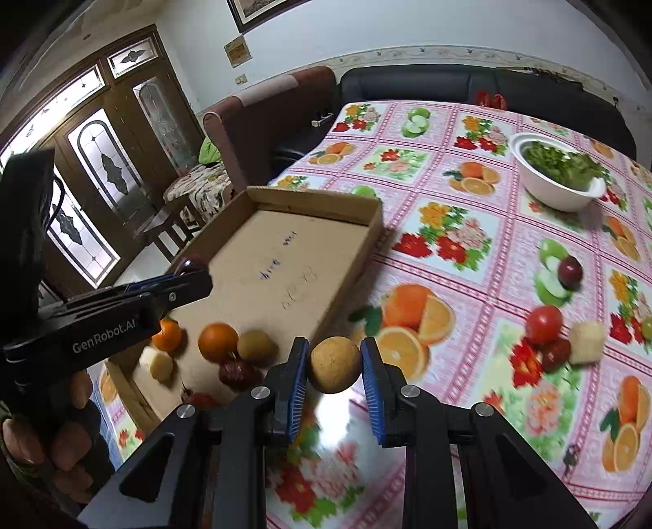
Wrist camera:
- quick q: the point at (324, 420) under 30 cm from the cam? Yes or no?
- Yes.
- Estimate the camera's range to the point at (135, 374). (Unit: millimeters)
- Roughly 208 mm.
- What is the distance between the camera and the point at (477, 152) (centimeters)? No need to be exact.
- Roughly 30 cm.
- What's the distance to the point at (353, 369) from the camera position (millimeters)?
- Roughly 99 mm.
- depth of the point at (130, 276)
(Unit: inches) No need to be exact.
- Roughly 80 in.
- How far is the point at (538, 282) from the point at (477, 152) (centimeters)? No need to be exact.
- Roughly 24 cm.
